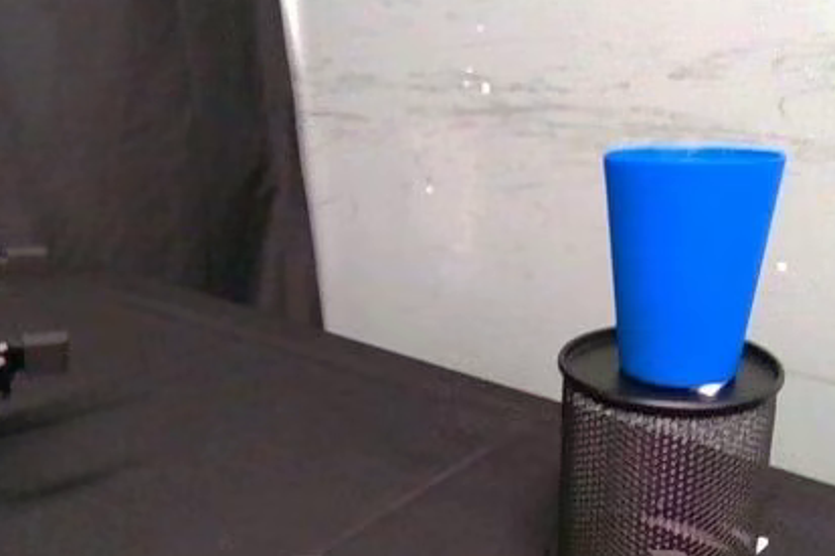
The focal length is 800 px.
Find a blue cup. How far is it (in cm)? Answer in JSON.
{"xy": [692, 211], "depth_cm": 26.3}
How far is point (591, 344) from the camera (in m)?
0.337
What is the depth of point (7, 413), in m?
0.519
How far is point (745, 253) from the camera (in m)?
0.269
